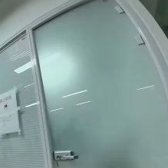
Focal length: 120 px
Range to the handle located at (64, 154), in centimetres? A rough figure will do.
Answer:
The camera is 75 cm from the handle located at (64, 154).
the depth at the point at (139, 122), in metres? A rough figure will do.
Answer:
It's 0.74 m away.
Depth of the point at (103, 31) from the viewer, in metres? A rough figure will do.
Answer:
The camera is 0.97 m from the point at (103, 31).
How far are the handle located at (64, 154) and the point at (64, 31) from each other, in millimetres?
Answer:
About 1030 mm apart.
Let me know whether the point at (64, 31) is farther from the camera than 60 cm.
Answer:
Yes
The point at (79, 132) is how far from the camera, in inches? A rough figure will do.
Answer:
Depth: 31 in.
